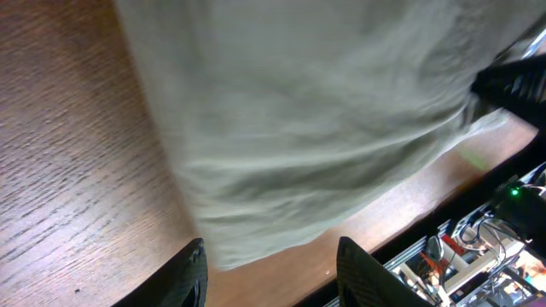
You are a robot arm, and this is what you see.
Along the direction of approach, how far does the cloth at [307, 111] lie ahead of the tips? Approx. 3 inches.
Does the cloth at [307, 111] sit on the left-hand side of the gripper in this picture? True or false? False.
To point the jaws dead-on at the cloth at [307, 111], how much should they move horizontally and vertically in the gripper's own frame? 1 inch to the right, then 1 inch up.
